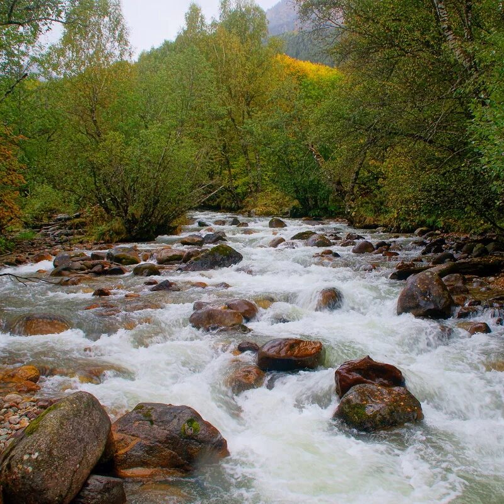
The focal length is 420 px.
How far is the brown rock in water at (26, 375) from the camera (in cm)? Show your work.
Edge pixels: (13, 371), (40, 374)
Real span ≈ 39.4 cm
Span in the image = √((40 - 13)² + (374 - 371)²) = 27 px
Depth = focal length · real span / span in the image = 420 · 39.4 / 27 = 612.9 cm
